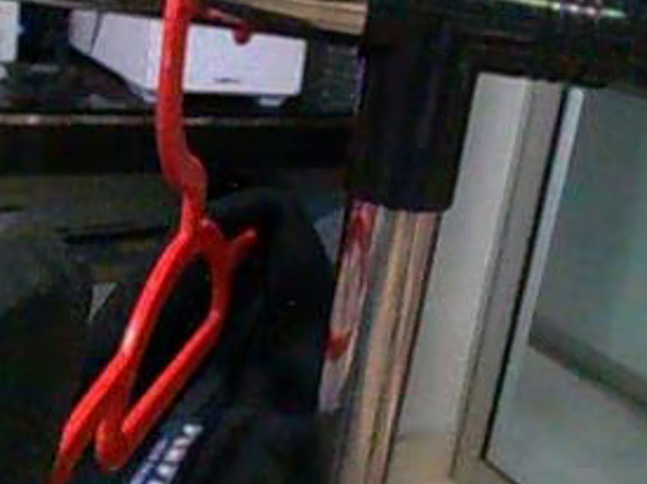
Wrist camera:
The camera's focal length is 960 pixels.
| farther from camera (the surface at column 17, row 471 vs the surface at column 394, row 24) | surface at column 394, row 24 |
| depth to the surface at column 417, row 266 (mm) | 222 |
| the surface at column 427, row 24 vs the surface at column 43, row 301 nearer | surface at column 43, row 301 |
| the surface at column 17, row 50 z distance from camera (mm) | 1006 |
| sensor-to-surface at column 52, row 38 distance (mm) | 1061 |
